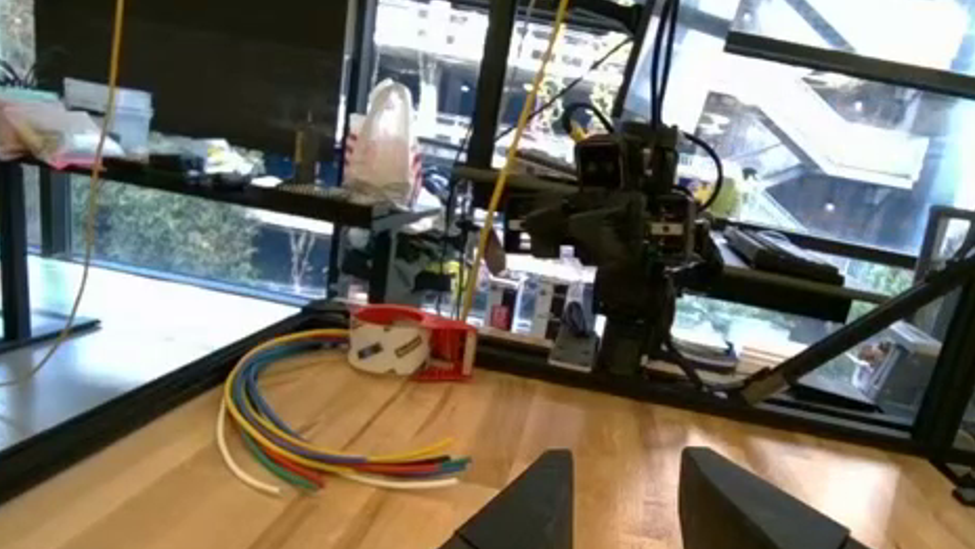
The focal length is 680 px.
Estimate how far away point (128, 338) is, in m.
3.04
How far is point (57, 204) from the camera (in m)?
3.58
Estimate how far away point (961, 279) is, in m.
0.74
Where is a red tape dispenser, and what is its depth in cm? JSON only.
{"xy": [420, 344], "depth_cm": 71.4}
